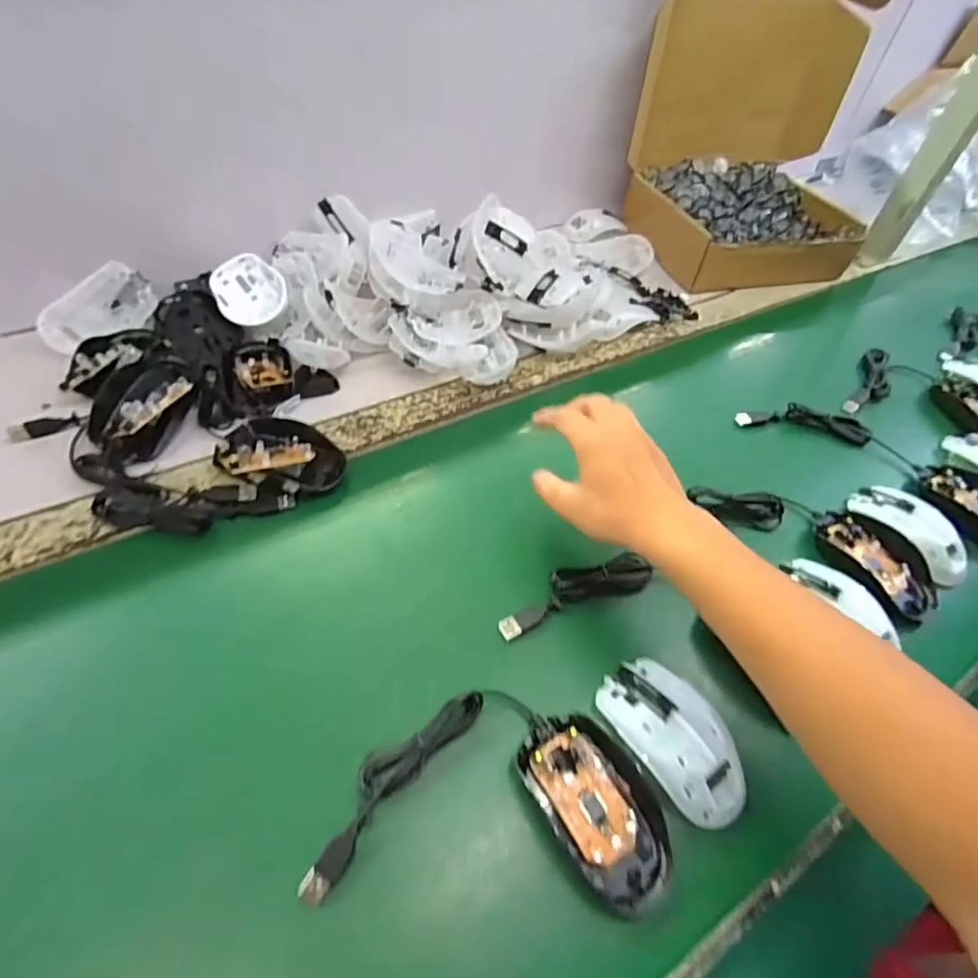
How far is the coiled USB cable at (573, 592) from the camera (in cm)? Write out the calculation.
Opposite edges: (498, 626), (652, 567)
Real size ≈ 12.4 cm
Apparent size = sqrt((652 - 498)^2 + (626 - 567)^2) = 165 px
Focal length ≈ 560 px
Distance = focal length * real size / apparent size = 560 * 12.4 / 165 = 42.1 cm
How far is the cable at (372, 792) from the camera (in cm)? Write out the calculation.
Opposite edges: (472, 691), (297, 896)
Real size ≈ 15.4 cm
Apparent size = sqrt((472 - 297)^2 + (896 - 691)^2) = 270 px
Distance = focal length * real size / apparent size = 560 * 15.4 / 270 = 31.9 cm
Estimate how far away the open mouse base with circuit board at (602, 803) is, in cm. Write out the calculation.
Opposite edges: (538, 719), (655, 899)
Real size ≈ 12.7 cm
Apparent size = sqrt((655 - 538)^2 + (899 - 719)^2) = 215 px
Distance = focal length * real size / apparent size = 560 * 12.7 / 215 = 33.1 cm
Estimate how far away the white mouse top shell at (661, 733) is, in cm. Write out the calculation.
Opposite edges: (618, 666), (740, 815)
Real size ≈ 12.0 cm
Apparent size = sqrt((740 - 618)^2 + (815 - 666)^2) = 193 px
Distance = focal length * real size / apparent size = 560 * 12.0 / 193 = 34.8 cm
